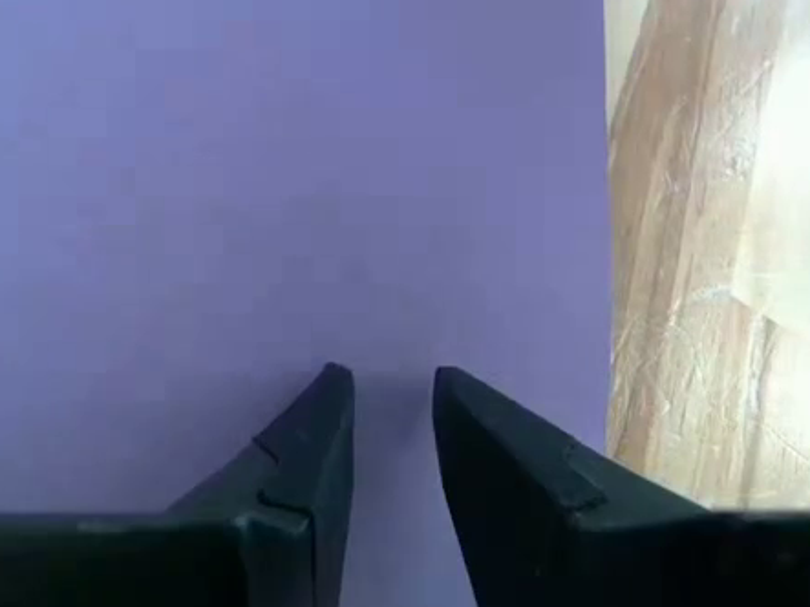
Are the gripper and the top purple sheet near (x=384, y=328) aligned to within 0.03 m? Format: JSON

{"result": true}

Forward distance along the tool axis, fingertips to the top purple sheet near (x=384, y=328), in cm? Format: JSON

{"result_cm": 0.7}

